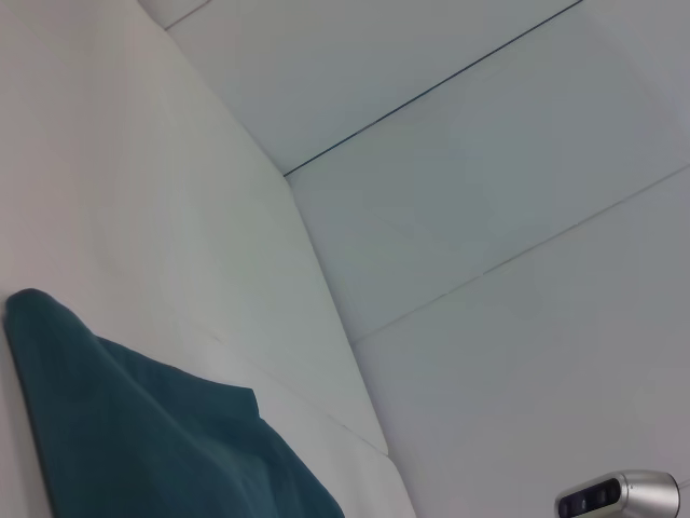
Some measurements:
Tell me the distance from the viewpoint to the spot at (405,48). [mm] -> The depth is 1101 mm.
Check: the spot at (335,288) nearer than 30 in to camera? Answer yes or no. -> No
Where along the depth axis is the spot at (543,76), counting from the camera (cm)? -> I'd say 110.4 cm.
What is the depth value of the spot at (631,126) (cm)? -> 100.5 cm or so.
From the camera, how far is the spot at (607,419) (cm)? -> Roughly 85.0 cm from the viewpoint.
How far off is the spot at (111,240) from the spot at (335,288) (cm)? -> Just about 65.7 cm.
